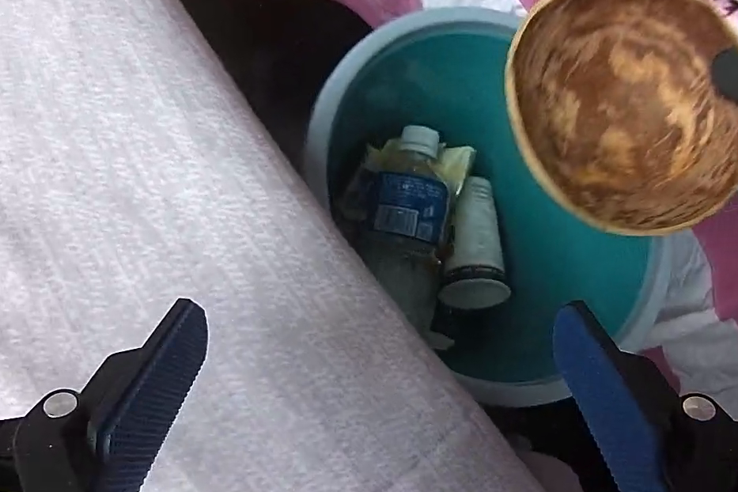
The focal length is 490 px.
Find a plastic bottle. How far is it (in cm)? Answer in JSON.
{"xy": [401, 233], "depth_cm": 33.7}
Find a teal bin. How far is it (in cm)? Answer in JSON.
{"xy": [432, 70], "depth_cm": 32.1}
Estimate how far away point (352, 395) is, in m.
0.142
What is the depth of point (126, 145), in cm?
15.4
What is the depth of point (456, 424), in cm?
14.7
